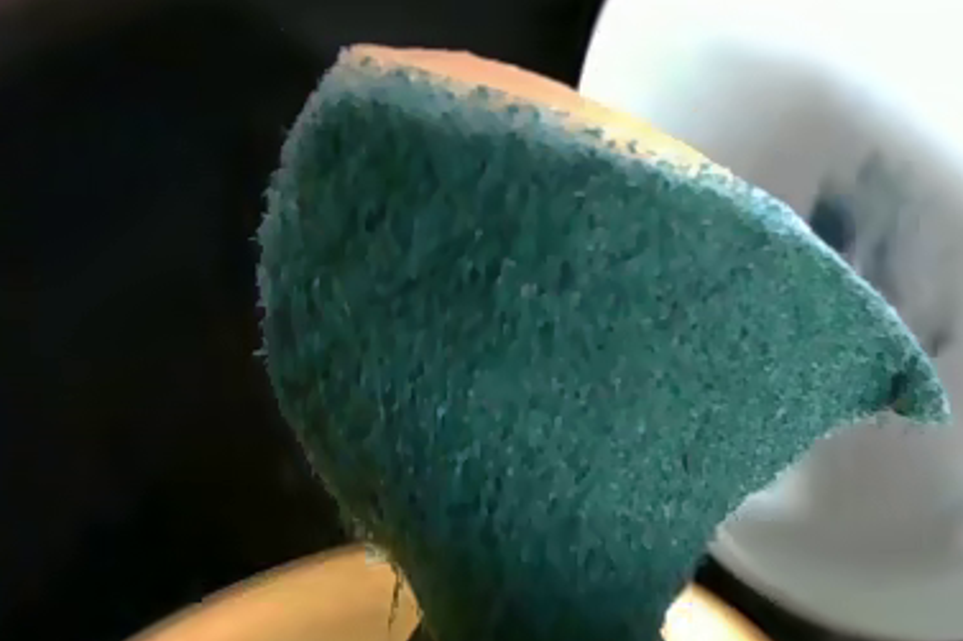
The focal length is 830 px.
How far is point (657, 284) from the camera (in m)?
0.068
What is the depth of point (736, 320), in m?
0.071
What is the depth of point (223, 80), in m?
0.156
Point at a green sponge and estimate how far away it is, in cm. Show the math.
Pixel: (555, 379)
Edge pixels: (293, 129), (703, 553)
Span in the image = sqrt((703 - 293)**2 + (553 - 129)**2) = 590 px
Actual span ~ 5.0 cm
Depth = focal length * actual span / span in the image = 830 * 5.0 / 590 = 7.0 cm
